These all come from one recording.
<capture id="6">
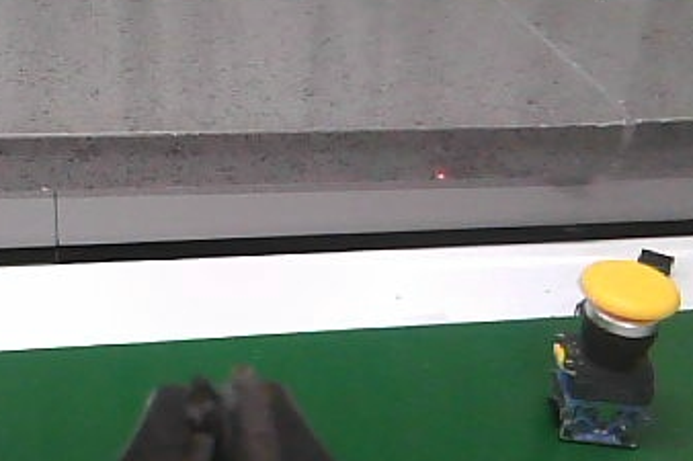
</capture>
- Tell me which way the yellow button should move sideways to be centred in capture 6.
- Left
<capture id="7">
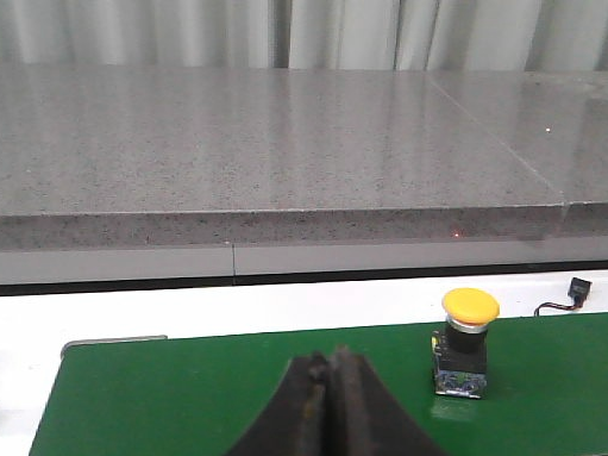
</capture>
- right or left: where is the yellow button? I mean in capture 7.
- Right
